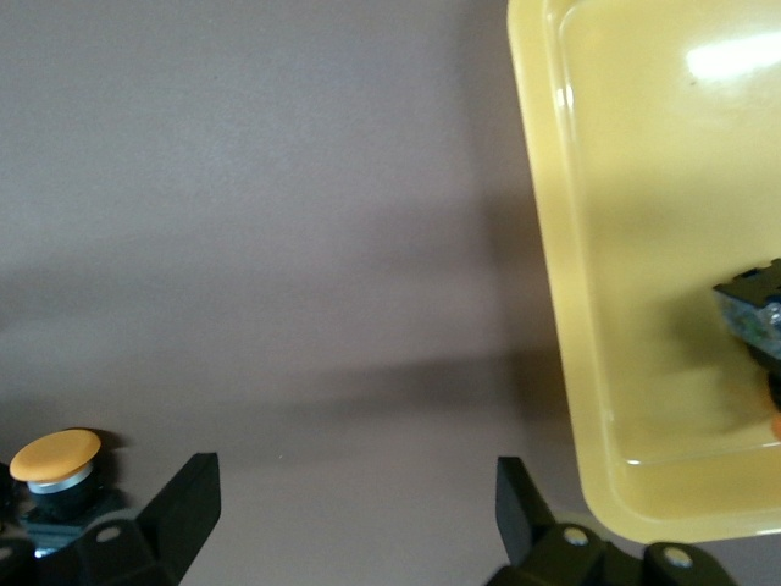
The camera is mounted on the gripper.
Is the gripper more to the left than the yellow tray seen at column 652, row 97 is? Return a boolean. True
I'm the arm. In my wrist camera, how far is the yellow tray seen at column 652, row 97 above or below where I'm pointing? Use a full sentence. In gripper coordinates, the vertical delta from the gripper's pointing axis to the yellow tray seen at column 652, row 97 is 13.8 centimetres up.
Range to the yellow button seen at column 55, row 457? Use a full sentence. Measured from the camera, the yellow button seen at column 55, row 457 is 24.4 centimetres away.
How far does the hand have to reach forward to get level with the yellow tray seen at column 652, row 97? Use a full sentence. The forward distance from the fingertips along the gripper's axis to the yellow tray seen at column 652, row 97 is 4.7 centimetres.
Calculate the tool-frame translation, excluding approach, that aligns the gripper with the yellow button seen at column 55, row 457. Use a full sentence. In the tool frame, pointing the fingers straight at the yellow button seen at column 55, row 457 calls for a shift of 16.5 centimetres left and 3.4 centimetres down.
